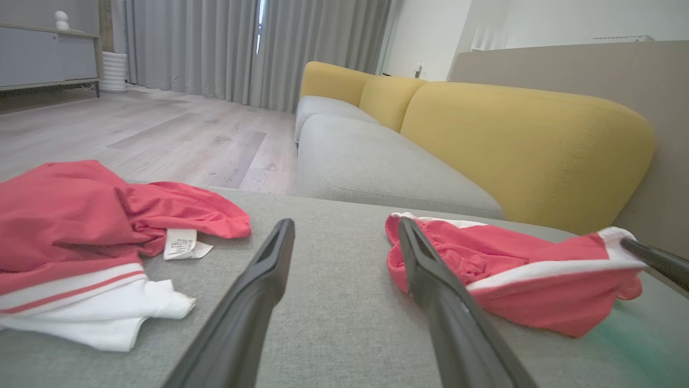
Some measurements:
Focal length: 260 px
- Looking at this photo, what's the depth of the point at (x=292, y=145) in m? Tell me briefly.
- I'd say 2.053 meters.
- Check whether the distance from the camera to the point at (x=584, y=27) is below 0.78 meters. Return a boolean.
- false
- What's nearer the camera in this picture, the point at (x=317, y=136) or the point at (x=346, y=94)? Tell me briefly.
- The point at (x=317, y=136) is in front.
- Distance of the point at (x=602, y=340) from the lens in m? Tell me briefly.
- About 0.254 meters from the camera.
- Quick one: depth of the point at (x=174, y=202) in m? Tell me briefly.
- 0.277 meters.
- How far is the point at (x=602, y=340) located from the point at (x=317, y=136) in m? Tell me briefly.
- About 0.920 meters apart.
- How far off is the point at (x=155, y=52) from whoever took this picture in m? Tell me briefly.
- Approximately 2.899 meters.
- Using depth, how far is the point at (x=174, y=202) from the point at (x=292, y=145) in m? Tell me briefly.
- Roughly 1.851 meters in a straight line.
